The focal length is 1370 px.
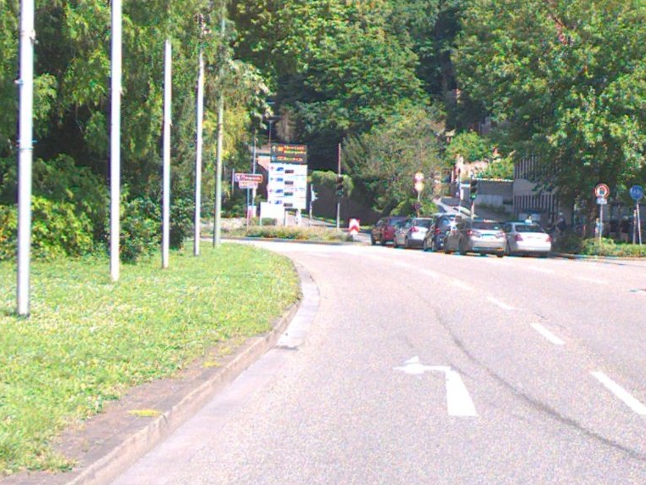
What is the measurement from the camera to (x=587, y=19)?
57.0 meters

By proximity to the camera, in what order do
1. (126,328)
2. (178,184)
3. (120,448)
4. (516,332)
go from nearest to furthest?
1. (120,448)
2. (126,328)
3. (516,332)
4. (178,184)

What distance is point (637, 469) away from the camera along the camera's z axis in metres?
8.26

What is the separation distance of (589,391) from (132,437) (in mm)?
4814

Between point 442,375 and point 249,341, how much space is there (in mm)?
2761

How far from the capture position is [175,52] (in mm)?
31741

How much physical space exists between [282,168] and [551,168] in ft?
65.8

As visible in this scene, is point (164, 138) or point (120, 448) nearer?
point (120, 448)

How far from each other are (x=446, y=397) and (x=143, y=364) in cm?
271

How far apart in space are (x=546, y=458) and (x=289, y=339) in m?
9.09

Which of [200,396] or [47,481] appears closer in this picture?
[47,481]

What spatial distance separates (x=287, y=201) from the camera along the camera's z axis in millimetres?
77458

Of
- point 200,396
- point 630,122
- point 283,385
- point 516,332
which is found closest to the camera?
point 200,396

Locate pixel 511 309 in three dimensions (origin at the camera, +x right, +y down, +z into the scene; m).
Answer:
(3.07, 1.05, 22.22)

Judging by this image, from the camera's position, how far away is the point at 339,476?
8229 mm

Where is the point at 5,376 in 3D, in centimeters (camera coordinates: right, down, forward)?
(-242, 98, 1094)

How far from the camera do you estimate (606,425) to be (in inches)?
396

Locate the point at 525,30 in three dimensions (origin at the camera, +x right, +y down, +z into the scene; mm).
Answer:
(9469, -9479, 63472)

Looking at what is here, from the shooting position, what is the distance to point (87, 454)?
8130mm

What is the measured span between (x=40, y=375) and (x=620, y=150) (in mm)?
50601

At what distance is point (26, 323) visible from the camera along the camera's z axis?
1543 centimetres

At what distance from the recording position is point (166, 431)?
31.4ft
